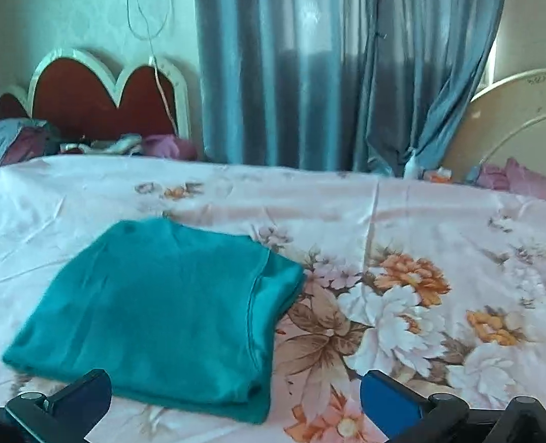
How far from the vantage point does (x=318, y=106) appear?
65.87 inches

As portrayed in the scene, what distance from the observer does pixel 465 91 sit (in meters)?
1.46

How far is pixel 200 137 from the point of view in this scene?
73.52 inches

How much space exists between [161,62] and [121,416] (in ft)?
5.95

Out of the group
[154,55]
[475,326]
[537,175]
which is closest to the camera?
[475,326]

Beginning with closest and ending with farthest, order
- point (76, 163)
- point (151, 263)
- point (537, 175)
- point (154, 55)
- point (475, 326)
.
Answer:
point (475, 326) < point (151, 263) < point (76, 163) < point (537, 175) < point (154, 55)

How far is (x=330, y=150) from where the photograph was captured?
1.72 metres

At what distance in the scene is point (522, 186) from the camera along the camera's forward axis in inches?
57.99

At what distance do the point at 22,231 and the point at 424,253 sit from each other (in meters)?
0.62

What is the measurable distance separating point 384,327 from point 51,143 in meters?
1.93

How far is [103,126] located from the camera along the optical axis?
191.0cm

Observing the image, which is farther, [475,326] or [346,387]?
[475,326]

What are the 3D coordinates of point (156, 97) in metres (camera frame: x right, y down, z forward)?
(-0.575, -0.649, 1.808)

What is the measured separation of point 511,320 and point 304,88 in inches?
58.18

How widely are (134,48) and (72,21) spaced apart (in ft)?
1.56

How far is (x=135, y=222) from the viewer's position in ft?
1.71

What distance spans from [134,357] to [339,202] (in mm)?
412

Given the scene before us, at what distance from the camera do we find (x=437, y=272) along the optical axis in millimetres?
445

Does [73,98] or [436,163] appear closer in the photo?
[436,163]

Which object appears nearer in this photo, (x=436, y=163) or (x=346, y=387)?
(x=346, y=387)

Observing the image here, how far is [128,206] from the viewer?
0.58 metres

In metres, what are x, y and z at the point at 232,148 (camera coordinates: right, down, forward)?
(-0.191, -0.358, 1.819)

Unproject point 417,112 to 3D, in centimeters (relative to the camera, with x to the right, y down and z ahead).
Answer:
(65.5, -50.7, 159.1)
